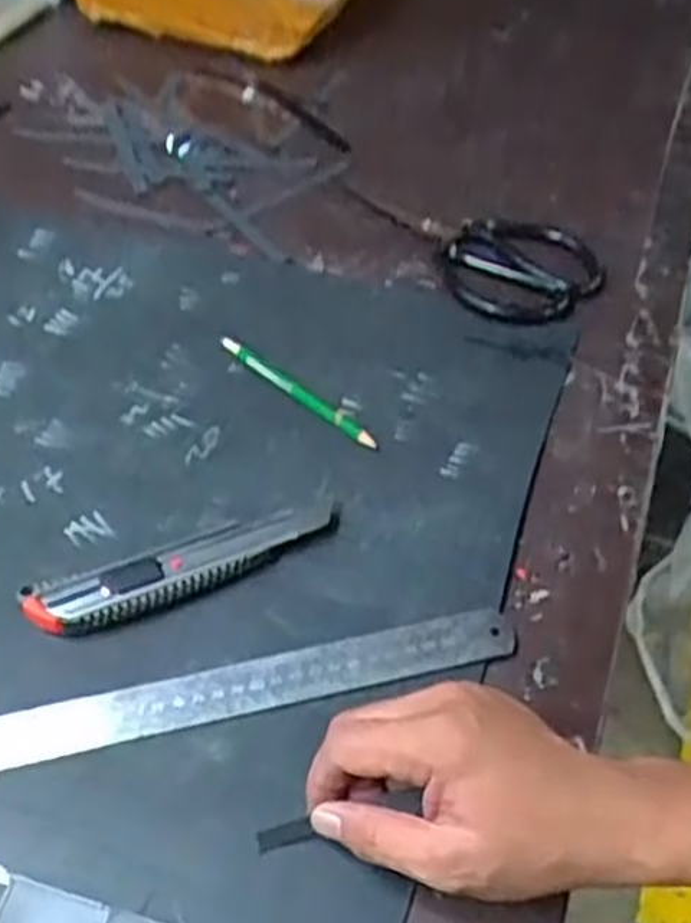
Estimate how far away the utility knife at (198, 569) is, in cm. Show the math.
Edges: (24, 616), (337, 519)
Physical span parallel to the image plane ≈ 17.6 cm
Apparent span = √((337 − 24)² + (616 − 519)²) = 328 px
Focal length ≈ 1000 px
Distance = focal length × physical span ÷ apparent span = 1000 × 17.6 ÷ 328 = 53.7 cm
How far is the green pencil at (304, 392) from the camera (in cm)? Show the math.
Edges: (220, 338), (378, 445)
Physical span parallel to the image plane ≈ 12.1 cm
Apparent span = √((378 − 220)² + (445 − 338)²) = 191 px
Distance = focal length × physical span ÷ apparent span = 1000 × 12.1 ÷ 191 = 63.4 cm
